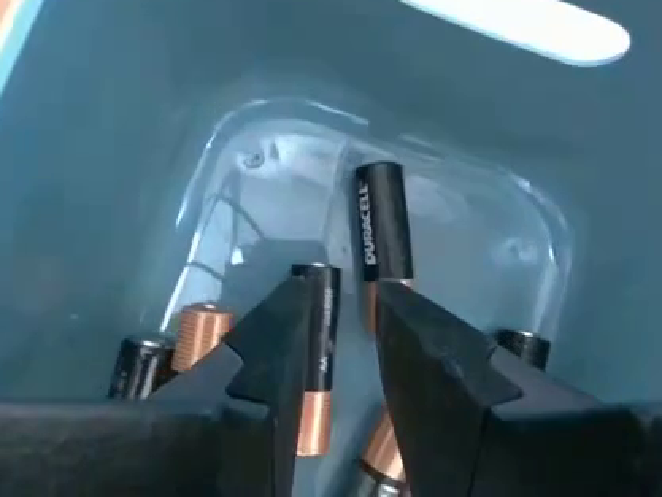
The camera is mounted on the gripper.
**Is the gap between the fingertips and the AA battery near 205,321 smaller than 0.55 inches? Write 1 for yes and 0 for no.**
0

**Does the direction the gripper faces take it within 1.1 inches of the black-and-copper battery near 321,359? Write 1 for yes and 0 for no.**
1

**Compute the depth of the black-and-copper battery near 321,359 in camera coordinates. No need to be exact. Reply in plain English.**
The black-and-copper battery near 321,359 has a depth from the camera of 5 inches.

